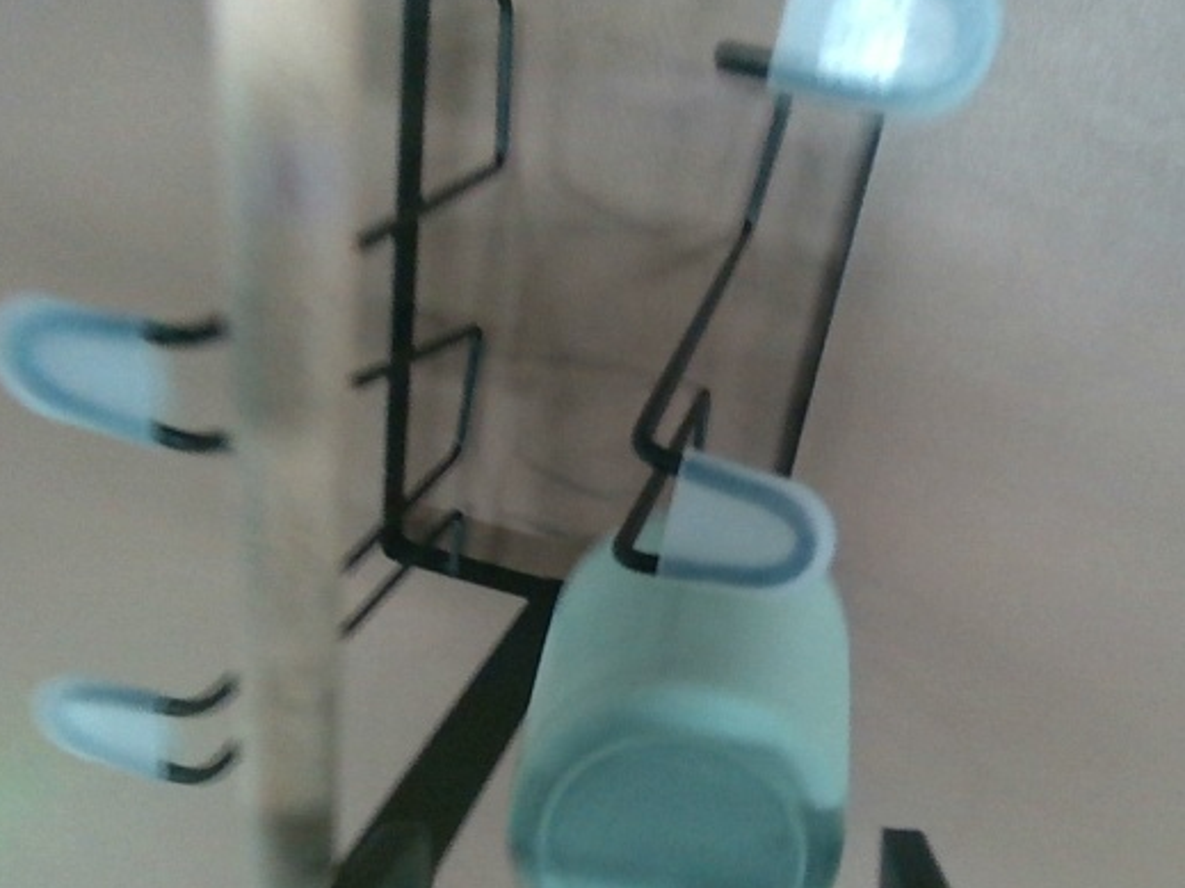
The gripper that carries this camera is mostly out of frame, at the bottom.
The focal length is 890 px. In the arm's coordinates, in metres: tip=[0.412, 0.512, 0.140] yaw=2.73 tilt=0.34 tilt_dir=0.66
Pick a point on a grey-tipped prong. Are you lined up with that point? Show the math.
Grey-tipped prong: pixel (727, 526)
Where the gripper would land: (754, 545)
Gap right in the picture ≈ 0.014 m, after correcting for the viewing angle (in raw pixels, the point is left of the landing spot)
Gap up in the picture ≈ 0.068 m
Picture right, in the arm's axes = (cos(yaw), sin(yaw)) = (cos(2.73), sin(2.73)) = (-0.916, 0.400)
Picture up, in the arm's axes = (-sin(yaw), cos(yaw)) = (-0.400, -0.916)
Move = gap right · picture right + gap up · picture up = 0.014 · (-0.916, 0.400) + 0.068 · (-0.400, -0.916) = (-0.040, -0.057) m
New position = tip + move = (0.412, 0.512) + (-0.040, -0.057) = (0.372, 0.455) m
Length of the move = √((-0.040)² + (-0.057)²) = 0.070 m
Lined up (within 0.02 m)? 0.070 ≥ 0.02, so no
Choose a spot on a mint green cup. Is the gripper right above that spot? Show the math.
Mint green cup: pixel (683, 786)
Where the gripper would land: (754, 545)
Gap right in the picture ≈ 0.010 m, after correcting for the viewing angle (in raw pixels, the point is left of the landing spot)
Gap up in the picture ≈ 0.037 m, after correcting for the viewing angle (in raw pixels, the point is below the landing spot)
Picture right, in the arm's axes = (cos(yaw), sin(yaw)) = (cos(2.73), sin(2.73)) = (-0.916, 0.400)
Picture up, in the arm's axes = (-sin(yaw), cos(yaw)) = (-0.400, -0.916)
Move = gap right · picture right + gap up · picture up = 0.010 · (-0.916, 0.400) + 0.037 · (-0.400, -0.916) = (-0.024, -0.030) m
New position = tip + move = (0.412, 0.512) + (-0.024, -0.030) = (0.388, 0.482) m
Length of the move = √((-0.024)² + (-0.030)²) = 0.038 m
Lined up (within 0.02 m)? 0.038 ≥ 0.02, so no
